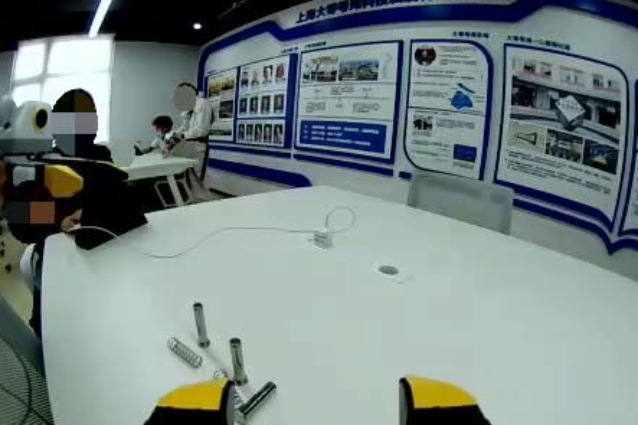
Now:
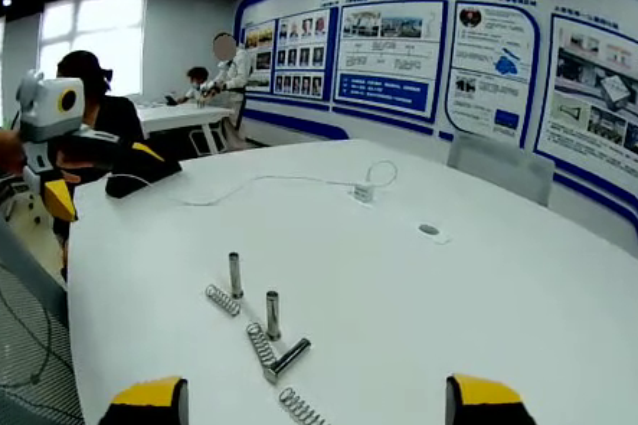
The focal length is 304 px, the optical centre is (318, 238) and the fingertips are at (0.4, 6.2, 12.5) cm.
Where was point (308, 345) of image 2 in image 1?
[273, 387]
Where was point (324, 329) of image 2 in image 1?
[288, 371]
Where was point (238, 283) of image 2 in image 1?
[204, 332]
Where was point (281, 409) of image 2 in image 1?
out of view
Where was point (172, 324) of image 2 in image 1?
[141, 373]
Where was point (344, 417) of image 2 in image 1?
out of view
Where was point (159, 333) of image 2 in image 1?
[129, 382]
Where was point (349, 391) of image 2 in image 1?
out of view
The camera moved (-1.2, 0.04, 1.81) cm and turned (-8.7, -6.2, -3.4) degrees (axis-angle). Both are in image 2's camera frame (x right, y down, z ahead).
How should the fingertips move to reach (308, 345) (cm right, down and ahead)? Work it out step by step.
Match in image 1: (273, 387)
Lens distortion: too large to triangulate
Estimated depth ≈ 29.2 cm
Right of the camera ≈ -1.0 cm
Down from the camera ≈ 10.7 cm
From the fingertips = (right, down, depth) - fingertips = (-1.0, 10.7, 29.2) - (0.4, 6.2, 12.5) = (-1.4, 4.5, 16.7) cm
Would closing now pinch that exact spot? no
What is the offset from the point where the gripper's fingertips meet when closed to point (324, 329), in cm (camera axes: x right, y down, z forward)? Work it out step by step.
Match in image 1: (288, 371)
Lens distortion: too large to triangulate
Estimated depth ≈ 32.2 cm
Right of the camera ≈ 0.7 cm
Down from the camera ≈ 9.9 cm
From the fingertips = (right, down, depth) - fingertips = (0.7, 9.9, 32.2) - (0.4, 6.2, 12.5) = (0.3, 3.7, 19.7) cm
Would closing now pinch that exact spot? no
